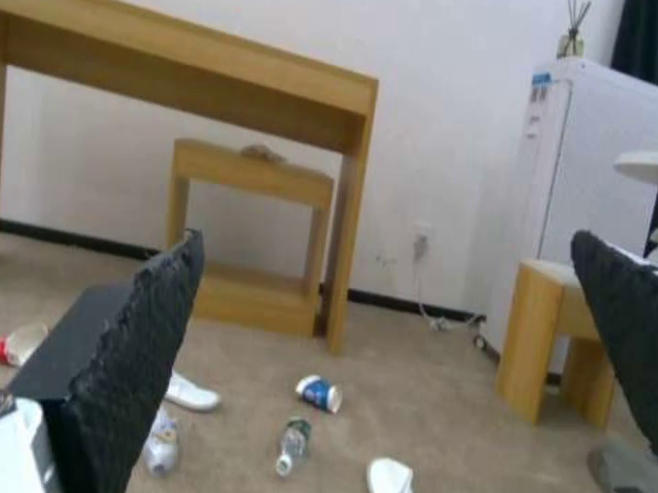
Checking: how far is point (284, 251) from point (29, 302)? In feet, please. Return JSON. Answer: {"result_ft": 3.4}
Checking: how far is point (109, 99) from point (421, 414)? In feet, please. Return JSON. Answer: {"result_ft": 5.4}
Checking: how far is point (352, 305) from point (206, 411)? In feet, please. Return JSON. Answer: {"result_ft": 3.7}
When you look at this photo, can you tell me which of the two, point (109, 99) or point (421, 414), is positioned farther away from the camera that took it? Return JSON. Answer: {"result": "point (109, 99)"}
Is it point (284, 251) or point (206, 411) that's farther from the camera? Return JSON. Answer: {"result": "point (284, 251)"}
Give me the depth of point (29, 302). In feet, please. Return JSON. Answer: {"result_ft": 4.9}
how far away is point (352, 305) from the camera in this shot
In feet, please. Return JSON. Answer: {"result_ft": 7.3}
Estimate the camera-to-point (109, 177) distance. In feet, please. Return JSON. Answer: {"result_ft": 6.7}
